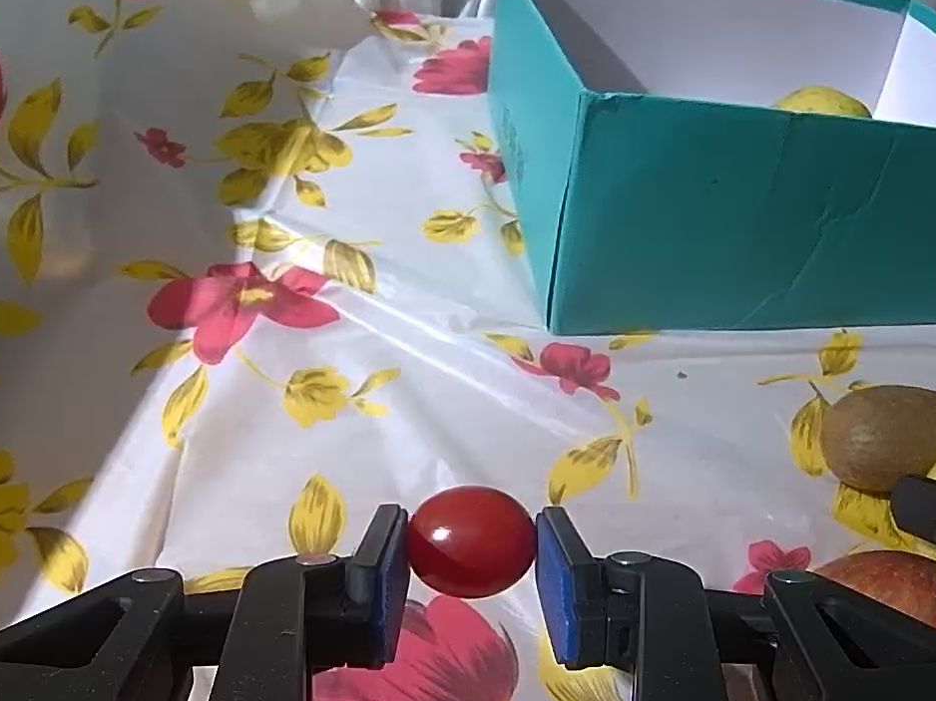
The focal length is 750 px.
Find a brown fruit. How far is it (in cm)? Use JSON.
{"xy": [877, 433], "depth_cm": 23.5}
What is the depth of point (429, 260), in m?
0.336
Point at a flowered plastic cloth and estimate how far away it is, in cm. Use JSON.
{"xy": [129, 247], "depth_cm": 33.0}
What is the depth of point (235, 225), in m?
0.346
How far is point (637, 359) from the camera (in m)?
0.297
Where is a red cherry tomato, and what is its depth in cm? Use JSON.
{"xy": [473, 540], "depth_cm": 13.5}
